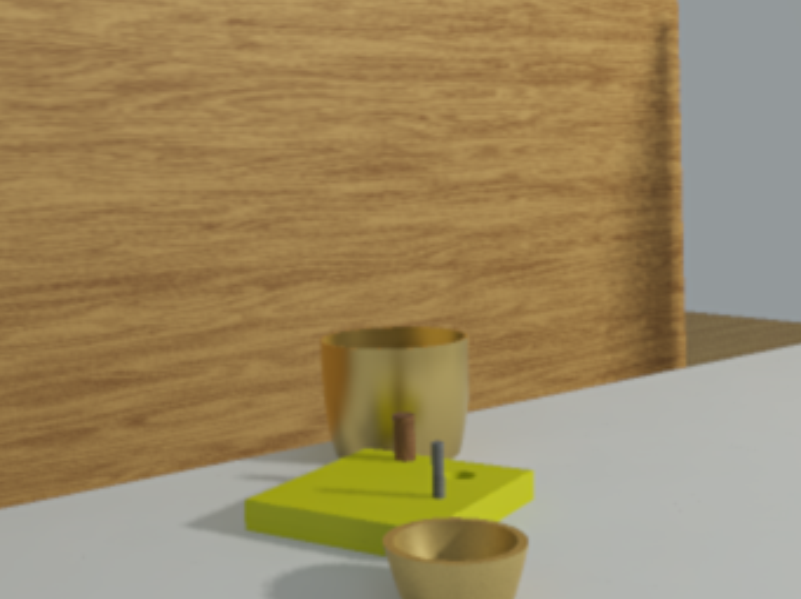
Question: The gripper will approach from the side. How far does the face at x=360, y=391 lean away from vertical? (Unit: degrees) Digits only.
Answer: 2

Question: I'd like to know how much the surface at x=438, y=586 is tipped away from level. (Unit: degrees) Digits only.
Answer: 75

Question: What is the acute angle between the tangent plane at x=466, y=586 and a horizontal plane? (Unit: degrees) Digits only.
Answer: 75

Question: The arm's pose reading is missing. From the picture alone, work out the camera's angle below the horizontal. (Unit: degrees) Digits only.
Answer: 7

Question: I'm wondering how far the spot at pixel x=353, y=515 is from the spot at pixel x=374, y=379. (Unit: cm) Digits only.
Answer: 14

